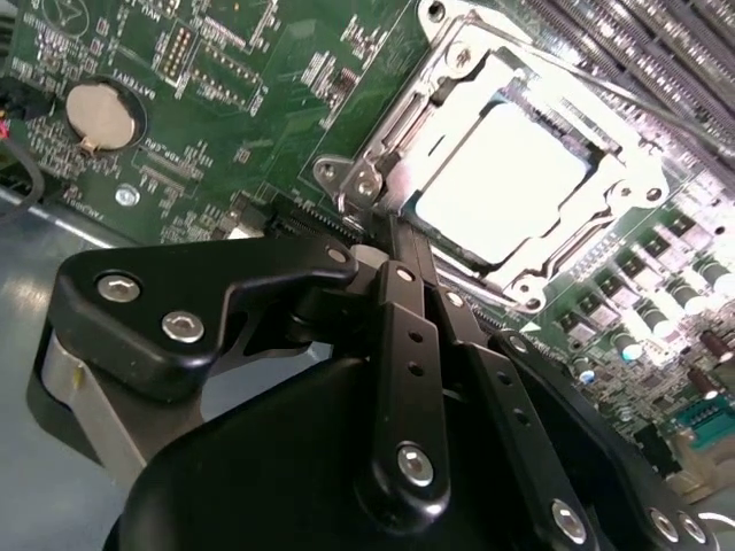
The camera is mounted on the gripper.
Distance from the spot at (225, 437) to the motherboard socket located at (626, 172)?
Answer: 0.142 m.
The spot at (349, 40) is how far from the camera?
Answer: 0.129 m.
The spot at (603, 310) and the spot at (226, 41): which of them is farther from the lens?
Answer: The spot at (603, 310).
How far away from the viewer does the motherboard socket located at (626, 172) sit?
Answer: 0.144 m.
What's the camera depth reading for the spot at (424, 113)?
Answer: 0.133 m.
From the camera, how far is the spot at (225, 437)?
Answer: 0.062 m.
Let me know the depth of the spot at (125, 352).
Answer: 0.067 m.
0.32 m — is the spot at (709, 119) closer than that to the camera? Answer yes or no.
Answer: Yes.
